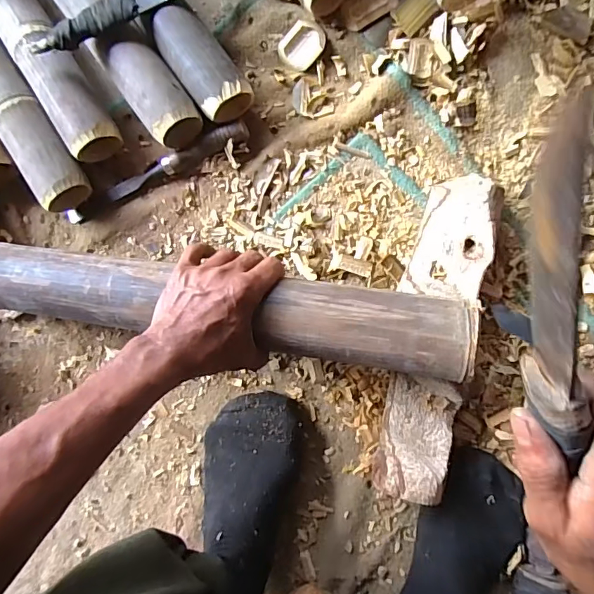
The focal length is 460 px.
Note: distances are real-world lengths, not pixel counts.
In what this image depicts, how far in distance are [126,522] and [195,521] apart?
0.085 metres

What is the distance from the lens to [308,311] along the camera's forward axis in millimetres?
426

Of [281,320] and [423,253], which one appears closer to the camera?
[281,320]

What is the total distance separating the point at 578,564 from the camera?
10.44 inches

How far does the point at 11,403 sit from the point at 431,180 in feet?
1.876

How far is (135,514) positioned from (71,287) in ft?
0.923

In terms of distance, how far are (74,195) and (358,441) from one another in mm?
435

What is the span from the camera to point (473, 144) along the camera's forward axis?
1.682 feet

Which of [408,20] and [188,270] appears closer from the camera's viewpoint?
[188,270]

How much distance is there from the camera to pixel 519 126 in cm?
50.8

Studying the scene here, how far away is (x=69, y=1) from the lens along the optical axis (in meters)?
0.507

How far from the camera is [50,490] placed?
0.321 m

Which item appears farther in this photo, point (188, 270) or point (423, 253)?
point (423, 253)

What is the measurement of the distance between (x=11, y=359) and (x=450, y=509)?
536mm

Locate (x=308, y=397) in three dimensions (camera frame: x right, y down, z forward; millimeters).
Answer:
(13, 115, 537)

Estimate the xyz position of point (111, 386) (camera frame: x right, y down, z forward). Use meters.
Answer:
(-0.144, 0.069, 0.361)

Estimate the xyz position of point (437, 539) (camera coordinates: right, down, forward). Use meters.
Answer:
(0.141, 0.242, 0.473)

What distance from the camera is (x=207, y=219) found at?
21.60 inches

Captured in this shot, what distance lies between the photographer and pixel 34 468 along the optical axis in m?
0.312

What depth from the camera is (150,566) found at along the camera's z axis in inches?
10.62

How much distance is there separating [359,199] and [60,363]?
0.412 meters
